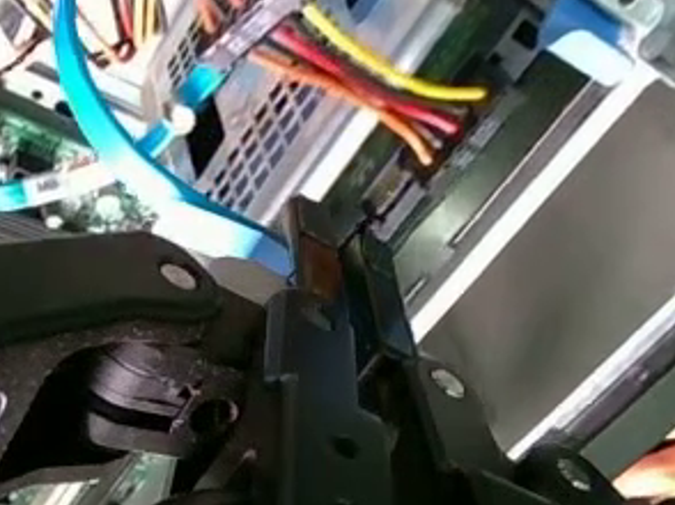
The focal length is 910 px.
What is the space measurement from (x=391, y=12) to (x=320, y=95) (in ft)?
0.08

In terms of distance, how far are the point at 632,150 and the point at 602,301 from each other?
43mm

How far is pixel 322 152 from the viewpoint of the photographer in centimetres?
18.5

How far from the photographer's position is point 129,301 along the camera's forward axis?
0.333 feet

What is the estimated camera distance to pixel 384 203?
18.4cm

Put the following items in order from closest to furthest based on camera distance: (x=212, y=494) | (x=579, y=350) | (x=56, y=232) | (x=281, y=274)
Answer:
(x=212, y=494) → (x=281, y=274) → (x=579, y=350) → (x=56, y=232)

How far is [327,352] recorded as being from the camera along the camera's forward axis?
11.2 centimetres

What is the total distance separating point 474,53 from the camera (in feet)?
0.56

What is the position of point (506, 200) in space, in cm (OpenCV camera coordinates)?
(3.4, -1.0, 19.1)

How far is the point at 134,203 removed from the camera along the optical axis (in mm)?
325

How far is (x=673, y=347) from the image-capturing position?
0.20 meters

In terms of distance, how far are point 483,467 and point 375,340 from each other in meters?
0.03

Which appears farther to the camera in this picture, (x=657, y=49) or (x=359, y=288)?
(x=657, y=49)

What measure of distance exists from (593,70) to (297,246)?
2.50 inches

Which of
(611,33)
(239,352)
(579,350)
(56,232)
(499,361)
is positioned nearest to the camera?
(239,352)

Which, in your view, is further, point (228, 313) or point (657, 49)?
point (657, 49)

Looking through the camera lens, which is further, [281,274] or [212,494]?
[281,274]

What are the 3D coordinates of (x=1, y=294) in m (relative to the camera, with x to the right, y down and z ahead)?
(-0.034, 0.004, 0.090)

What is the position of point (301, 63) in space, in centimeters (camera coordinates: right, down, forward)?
(-0.6, -3.2, 15.6)

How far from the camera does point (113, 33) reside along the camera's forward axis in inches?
11.20

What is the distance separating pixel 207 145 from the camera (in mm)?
240

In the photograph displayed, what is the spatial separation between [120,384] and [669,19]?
0.12 metres
